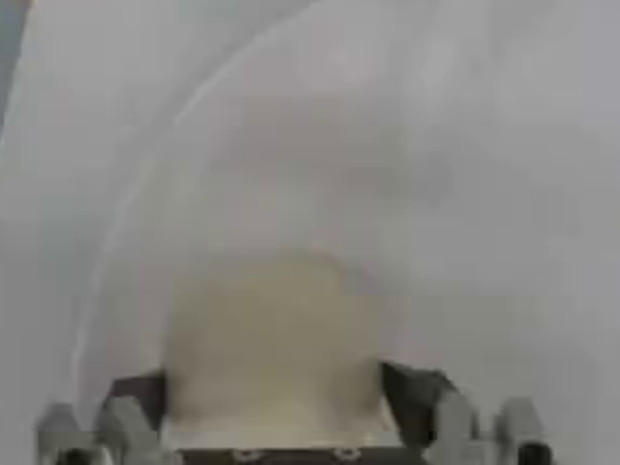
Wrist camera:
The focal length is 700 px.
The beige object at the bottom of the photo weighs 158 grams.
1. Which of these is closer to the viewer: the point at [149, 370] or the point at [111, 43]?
the point at [149, 370]
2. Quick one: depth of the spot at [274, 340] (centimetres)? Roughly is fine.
23 cm
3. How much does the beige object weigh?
158 grams
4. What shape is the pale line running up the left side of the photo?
A curved arc
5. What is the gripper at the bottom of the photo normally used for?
Grasping and holding objects
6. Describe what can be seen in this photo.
A blurry beige object with a rounded top sits at the bottom of the view, between dark and grey gripper parts. Behind it is a pale grey, slightly shiny surface with a light curved edge on the left.
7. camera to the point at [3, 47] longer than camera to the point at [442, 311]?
yes
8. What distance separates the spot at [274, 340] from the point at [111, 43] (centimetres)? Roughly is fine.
13 cm
